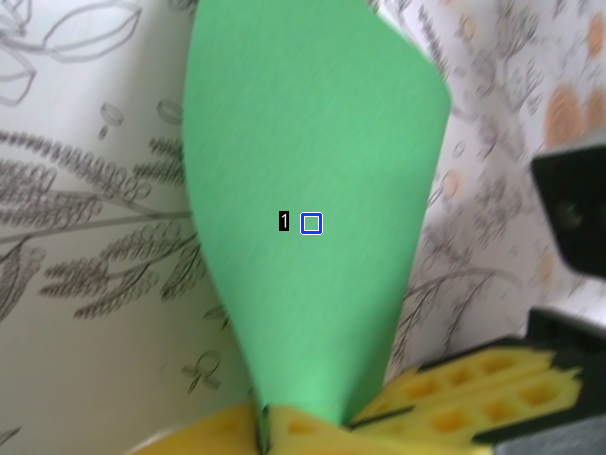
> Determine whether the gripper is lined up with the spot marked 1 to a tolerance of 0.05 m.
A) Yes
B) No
A
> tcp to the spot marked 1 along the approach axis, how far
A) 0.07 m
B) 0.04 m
B
